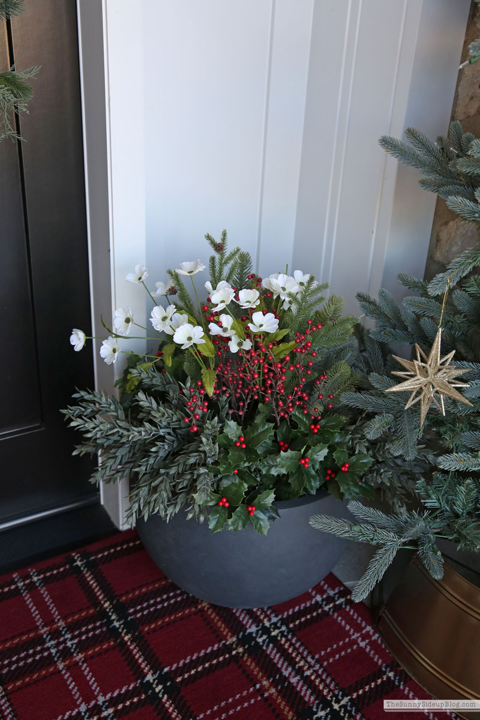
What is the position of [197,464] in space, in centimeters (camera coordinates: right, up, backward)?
(-9, -22, -118)

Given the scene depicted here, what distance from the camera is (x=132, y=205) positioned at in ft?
4.48

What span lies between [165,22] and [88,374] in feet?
3.06

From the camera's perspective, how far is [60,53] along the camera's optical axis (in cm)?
131

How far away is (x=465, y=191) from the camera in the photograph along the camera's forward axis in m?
1.12

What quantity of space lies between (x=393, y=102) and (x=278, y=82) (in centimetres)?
35

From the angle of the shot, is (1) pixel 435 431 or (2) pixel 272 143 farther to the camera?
(2) pixel 272 143

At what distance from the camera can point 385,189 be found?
57.6 inches

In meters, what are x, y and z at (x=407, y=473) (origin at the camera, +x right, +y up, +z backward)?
(0.39, -0.27, -1.32)

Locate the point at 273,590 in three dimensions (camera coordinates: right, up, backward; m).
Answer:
(0.08, -0.53, -1.30)

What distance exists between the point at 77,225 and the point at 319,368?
722mm

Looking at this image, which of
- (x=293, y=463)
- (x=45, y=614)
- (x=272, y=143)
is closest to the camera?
(x=293, y=463)

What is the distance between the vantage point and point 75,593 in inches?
56.6

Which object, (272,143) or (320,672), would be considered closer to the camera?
(320,672)

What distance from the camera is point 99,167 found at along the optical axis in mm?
1349

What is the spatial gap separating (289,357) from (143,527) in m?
0.55

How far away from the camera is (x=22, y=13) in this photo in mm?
1229

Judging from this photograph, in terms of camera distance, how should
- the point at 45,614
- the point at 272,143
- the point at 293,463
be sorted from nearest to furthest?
the point at 293,463
the point at 45,614
the point at 272,143

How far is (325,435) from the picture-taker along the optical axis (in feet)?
3.94

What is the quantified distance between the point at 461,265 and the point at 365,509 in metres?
0.54

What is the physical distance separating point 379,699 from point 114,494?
859 mm

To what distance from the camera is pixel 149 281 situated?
1551 mm
